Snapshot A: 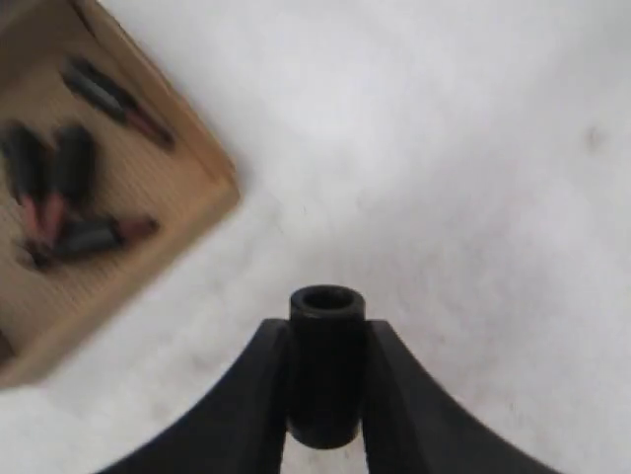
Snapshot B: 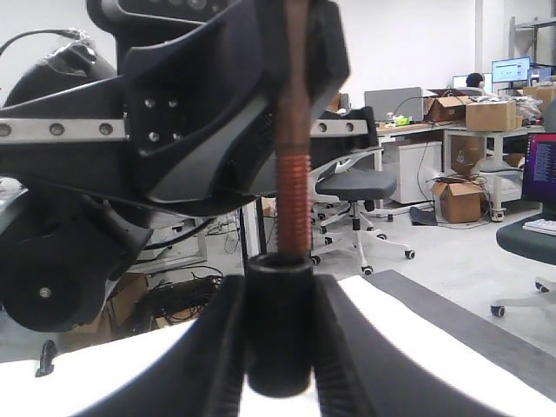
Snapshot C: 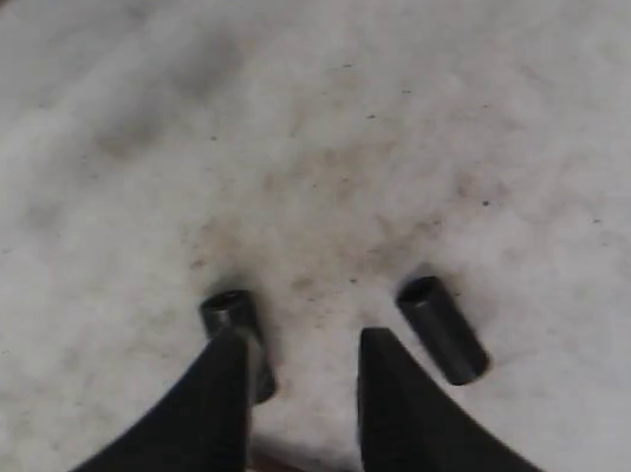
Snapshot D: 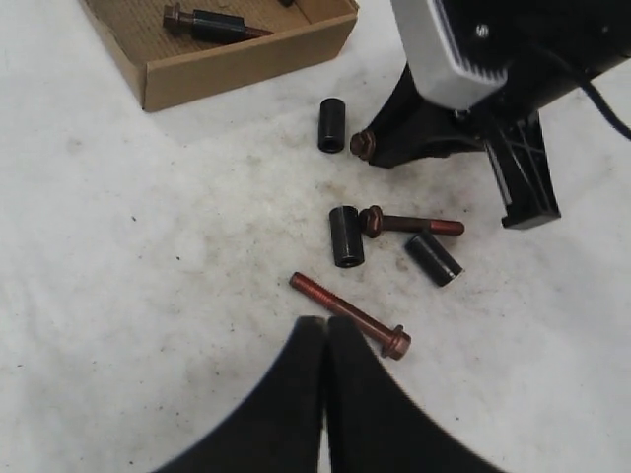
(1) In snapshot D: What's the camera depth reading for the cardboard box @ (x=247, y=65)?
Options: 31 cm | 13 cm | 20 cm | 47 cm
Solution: 31 cm
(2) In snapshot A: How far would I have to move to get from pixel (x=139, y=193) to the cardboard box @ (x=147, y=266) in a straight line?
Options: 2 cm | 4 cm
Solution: 4 cm
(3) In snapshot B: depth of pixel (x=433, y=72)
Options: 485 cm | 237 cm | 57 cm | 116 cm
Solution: 485 cm
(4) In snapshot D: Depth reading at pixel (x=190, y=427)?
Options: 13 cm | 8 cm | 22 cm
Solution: 22 cm
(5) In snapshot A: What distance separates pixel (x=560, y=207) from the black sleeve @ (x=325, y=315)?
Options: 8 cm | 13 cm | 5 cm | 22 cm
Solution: 22 cm
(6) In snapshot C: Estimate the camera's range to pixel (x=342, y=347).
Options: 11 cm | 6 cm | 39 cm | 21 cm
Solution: 21 cm
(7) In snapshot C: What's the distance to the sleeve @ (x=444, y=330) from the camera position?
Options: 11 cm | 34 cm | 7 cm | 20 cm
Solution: 20 cm
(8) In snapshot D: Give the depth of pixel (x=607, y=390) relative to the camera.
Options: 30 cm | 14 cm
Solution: 30 cm
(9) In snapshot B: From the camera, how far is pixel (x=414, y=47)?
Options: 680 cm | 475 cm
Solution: 475 cm
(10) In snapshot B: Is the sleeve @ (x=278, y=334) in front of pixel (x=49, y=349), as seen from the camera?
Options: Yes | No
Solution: Yes
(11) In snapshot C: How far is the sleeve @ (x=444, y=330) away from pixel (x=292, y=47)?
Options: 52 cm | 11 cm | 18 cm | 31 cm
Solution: 11 cm
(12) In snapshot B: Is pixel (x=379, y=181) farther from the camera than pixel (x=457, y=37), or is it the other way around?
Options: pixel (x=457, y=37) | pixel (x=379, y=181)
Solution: pixel (x=457, y=37)
